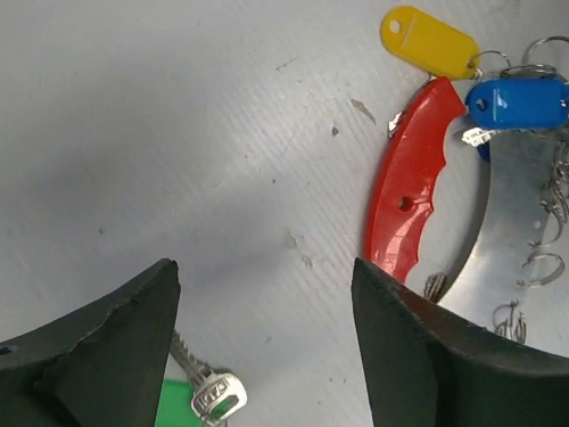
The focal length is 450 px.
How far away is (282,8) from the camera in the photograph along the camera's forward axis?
188mm

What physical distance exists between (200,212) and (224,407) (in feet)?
0.301

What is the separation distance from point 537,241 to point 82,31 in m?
0.234

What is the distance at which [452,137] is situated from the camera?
0.213 m

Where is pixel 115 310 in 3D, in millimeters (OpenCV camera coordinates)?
(-36, 21, 95)

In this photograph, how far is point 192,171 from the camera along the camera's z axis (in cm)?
19.0

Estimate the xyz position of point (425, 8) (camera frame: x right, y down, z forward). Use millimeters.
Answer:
(63, -92, 201)

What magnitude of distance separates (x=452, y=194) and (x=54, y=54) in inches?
7.30

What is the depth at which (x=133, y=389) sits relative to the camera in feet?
0.331

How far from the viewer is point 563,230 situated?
0.767 ft

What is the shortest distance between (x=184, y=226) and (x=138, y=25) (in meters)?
0.084

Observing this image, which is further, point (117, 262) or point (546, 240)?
point (546, 240)

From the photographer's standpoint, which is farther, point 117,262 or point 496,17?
point 496,17

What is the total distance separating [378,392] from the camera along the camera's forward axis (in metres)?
0.118

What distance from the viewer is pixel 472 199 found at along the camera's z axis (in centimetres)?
22.0

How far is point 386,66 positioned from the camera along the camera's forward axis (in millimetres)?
201

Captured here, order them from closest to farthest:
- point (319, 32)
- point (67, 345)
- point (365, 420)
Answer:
point (67, 345)
point (319, 32)
point (365, 420)

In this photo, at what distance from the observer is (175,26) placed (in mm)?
180

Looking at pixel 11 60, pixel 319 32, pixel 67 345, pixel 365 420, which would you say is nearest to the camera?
pixel 67 345

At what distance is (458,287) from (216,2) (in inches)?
6.80

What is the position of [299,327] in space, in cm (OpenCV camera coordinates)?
(0.7, 5.4, 21.0)

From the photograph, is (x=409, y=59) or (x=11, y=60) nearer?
(x=11, y=60)

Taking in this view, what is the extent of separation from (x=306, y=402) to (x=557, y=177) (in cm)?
16.7
